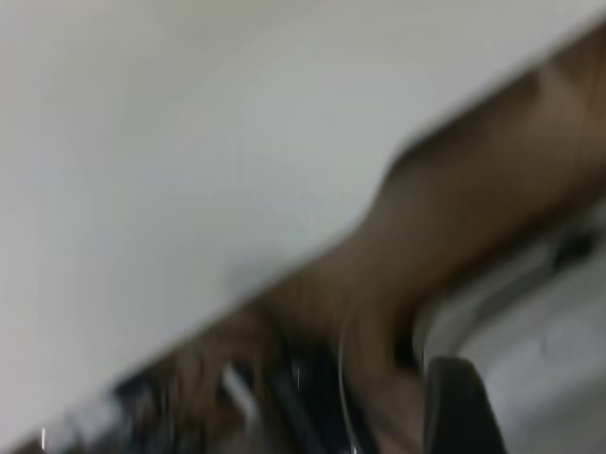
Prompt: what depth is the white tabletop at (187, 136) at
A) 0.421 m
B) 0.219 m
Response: A

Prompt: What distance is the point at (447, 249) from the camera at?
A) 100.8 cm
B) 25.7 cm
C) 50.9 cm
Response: C

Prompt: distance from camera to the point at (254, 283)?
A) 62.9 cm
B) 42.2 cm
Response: B

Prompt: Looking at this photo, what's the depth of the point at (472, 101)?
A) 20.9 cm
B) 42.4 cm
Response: B

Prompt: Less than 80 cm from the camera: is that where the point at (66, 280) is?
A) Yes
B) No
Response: A

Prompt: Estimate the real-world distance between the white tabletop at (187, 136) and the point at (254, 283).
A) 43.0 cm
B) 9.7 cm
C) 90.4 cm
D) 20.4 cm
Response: B

